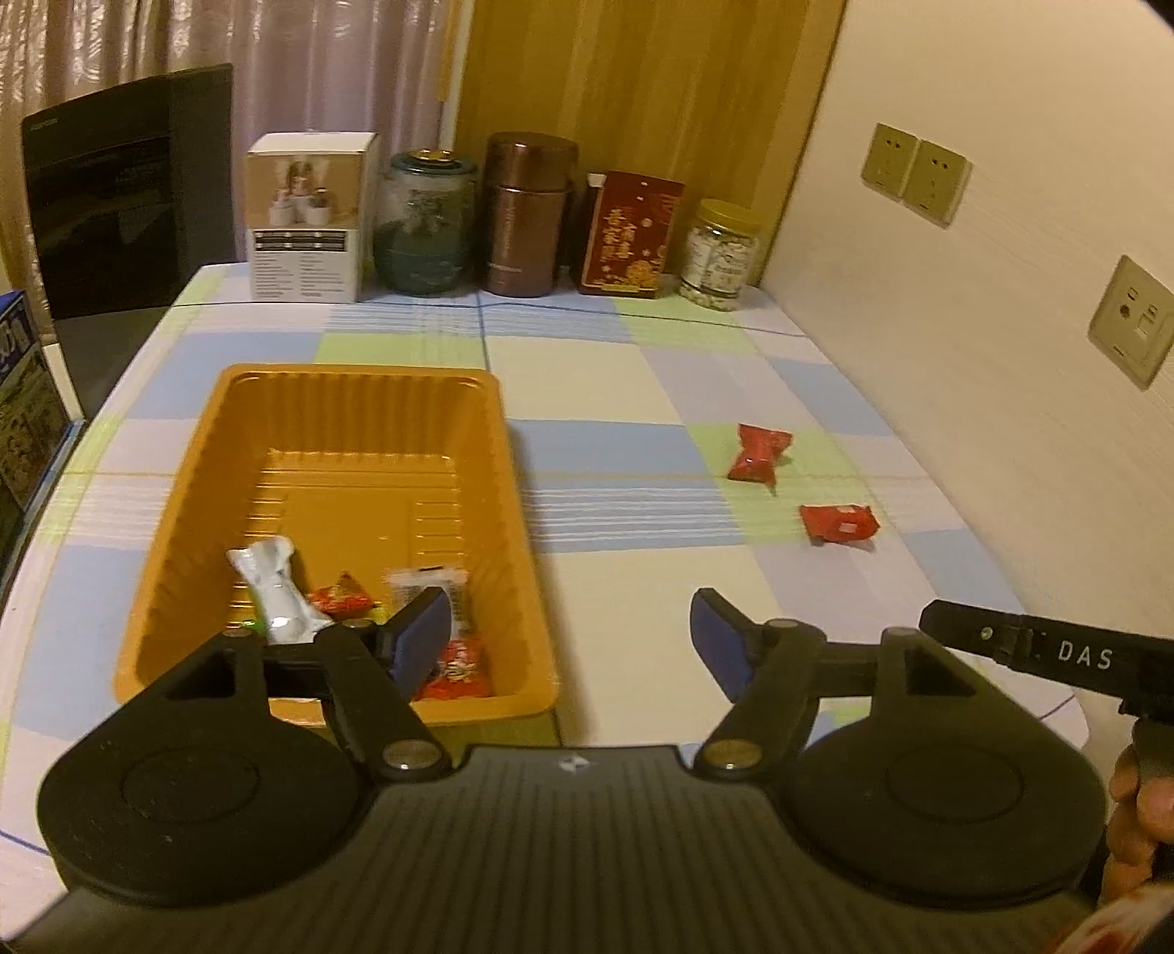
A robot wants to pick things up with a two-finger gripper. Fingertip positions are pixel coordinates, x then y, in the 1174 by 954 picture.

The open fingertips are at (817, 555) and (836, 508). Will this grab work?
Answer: Yes

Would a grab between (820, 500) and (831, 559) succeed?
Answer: Yes

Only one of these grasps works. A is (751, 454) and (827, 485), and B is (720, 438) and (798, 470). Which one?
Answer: B

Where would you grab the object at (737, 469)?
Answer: [[719, 448], [799, 472]]

